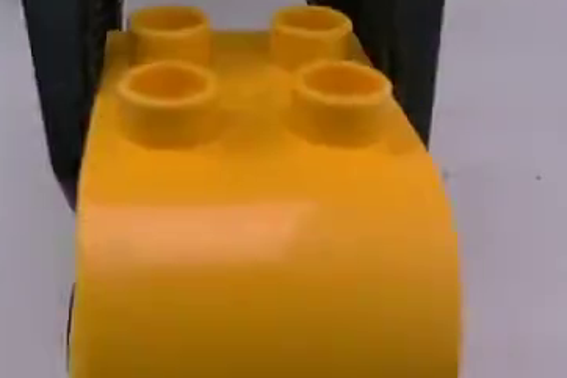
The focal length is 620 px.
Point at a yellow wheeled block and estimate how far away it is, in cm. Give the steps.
Position in the image: (268, 265)
Endpoints: (77, 231), (453, 231)
Apparent size = 453 - 77 = 376 px
Actual size ≈ 3.2 cm
Distance = focal length · actual size / apparent size = 620 · 3.2 / 376 = 5.3 cm
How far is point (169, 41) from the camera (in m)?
0.07
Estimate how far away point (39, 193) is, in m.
0.16
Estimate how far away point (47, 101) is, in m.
0.07
